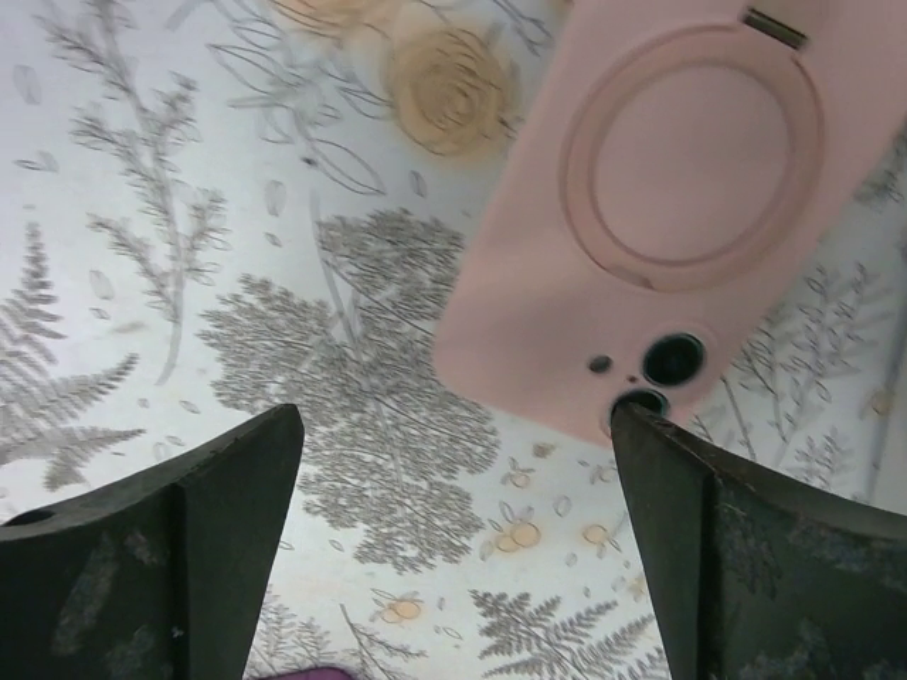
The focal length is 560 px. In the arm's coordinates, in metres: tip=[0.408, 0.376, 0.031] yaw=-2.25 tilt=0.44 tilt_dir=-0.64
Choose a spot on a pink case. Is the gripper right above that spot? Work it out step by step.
Pink case: pixel (688, 155)
Going straight down, the gripper lands at: (453, 400)
Gap right in the picture ~ 0.054 m
Gap up in the picture ~ 0.067 m
Picture right, in the arm's axes = (cos(yaw), sin(yaw)) = (cos(-2.25), sin(-2.25)) = (-0.628, -0.778)
Picture up, in the arm's axes = (-sin(yaw), cos(yaw)) = (0.778, -0.628)
Move = gap right * picture right + gap up * picture up = 0.054 * (-0.628, -0.778) + 0.067 * (0.778, -0.628) = (0.018, -0.084) m
Target = tip + move = (0.408, 0.376) + (0.018, -0.084) = (0.426, 0.292) m
Length of the move = sqrt(0.018**2 + (-0.084)**2) = 0.086 m
Lined up (within 0.02 m)? 0.086 >= 0.02, so no
